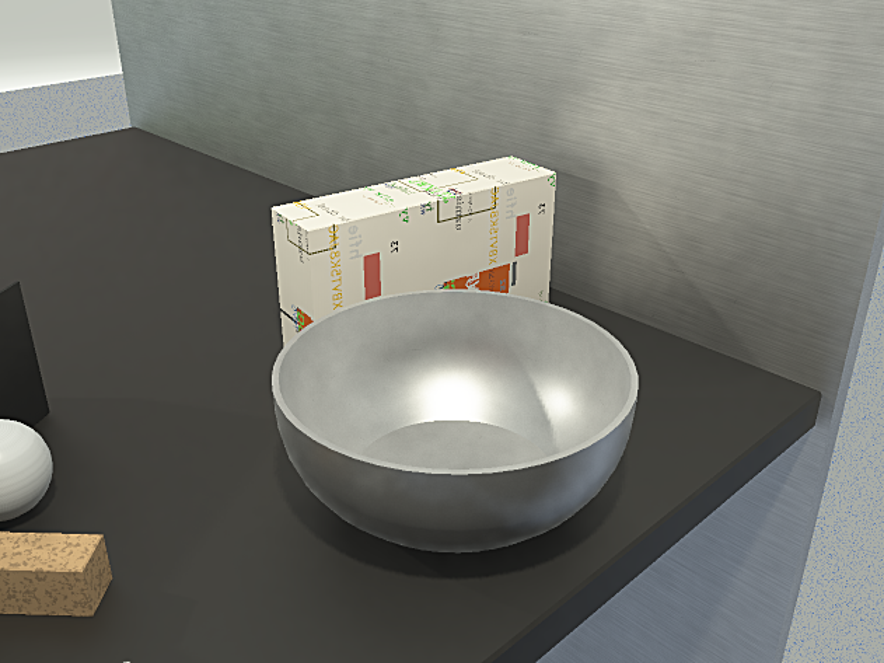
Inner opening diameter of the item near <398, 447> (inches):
7.6
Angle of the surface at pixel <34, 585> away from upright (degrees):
0
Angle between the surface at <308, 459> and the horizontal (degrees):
86
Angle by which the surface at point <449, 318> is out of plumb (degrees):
5
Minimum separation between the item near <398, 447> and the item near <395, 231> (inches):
1.7
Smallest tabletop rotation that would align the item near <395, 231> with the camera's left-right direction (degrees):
35
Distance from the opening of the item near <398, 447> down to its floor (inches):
3.0
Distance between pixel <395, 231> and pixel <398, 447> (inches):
6.1
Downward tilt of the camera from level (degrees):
28
